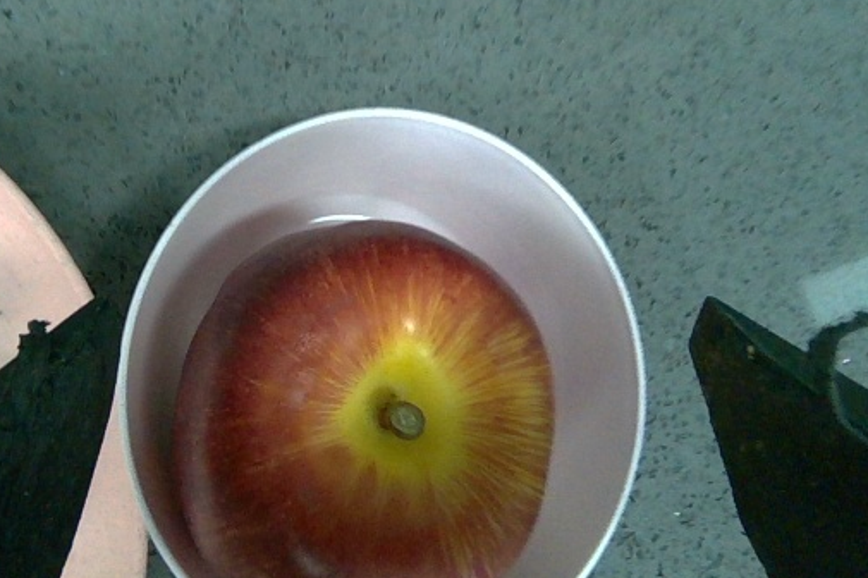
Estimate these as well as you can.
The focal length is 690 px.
Seen from the gripper's frame, the fingertips reach the apple by moving 5 mm left, 24 mm down and 1 mm forward.
Along the tool axis, the bowl at (x=428, y=171) sits beyond the tool tip by 73 mm.
The bowl at (x=428, y=171) lies to the gripper's right.
